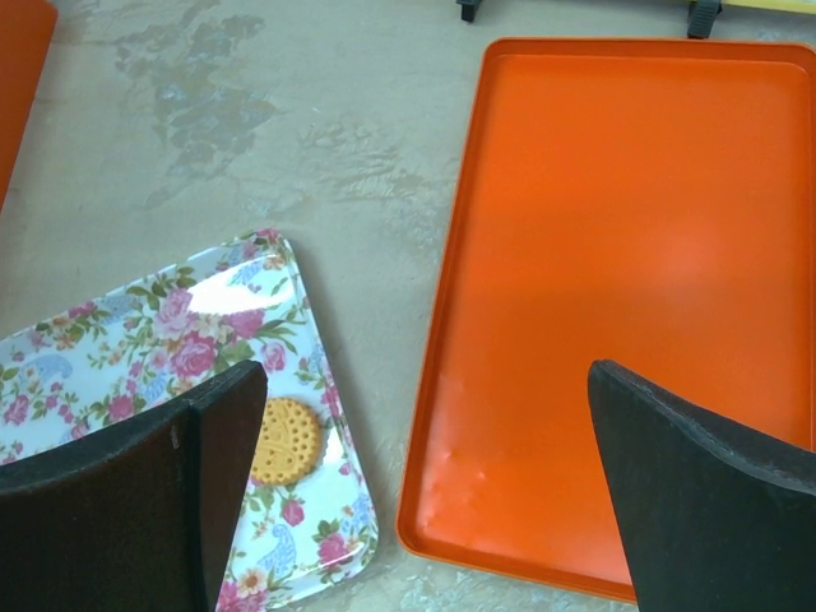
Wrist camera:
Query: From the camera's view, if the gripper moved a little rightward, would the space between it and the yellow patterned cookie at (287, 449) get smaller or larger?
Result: larger
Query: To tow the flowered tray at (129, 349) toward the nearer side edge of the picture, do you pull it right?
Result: no
